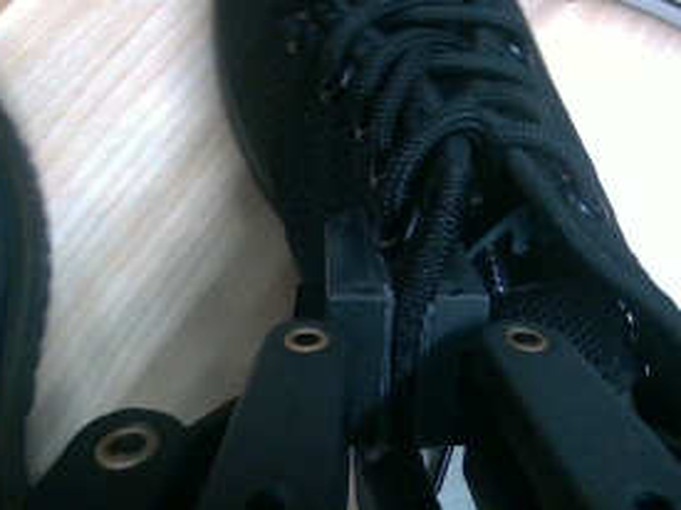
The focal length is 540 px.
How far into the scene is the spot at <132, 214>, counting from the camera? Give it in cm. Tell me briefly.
Seen from the camera, the spot at <132, 214> lies at a depth of 18.6 centimeters.
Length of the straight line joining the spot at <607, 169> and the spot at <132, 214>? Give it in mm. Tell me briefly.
The Euclidean distance from the spot at <607, 169> to the spot at <132, 214> measures 171 millimeters.
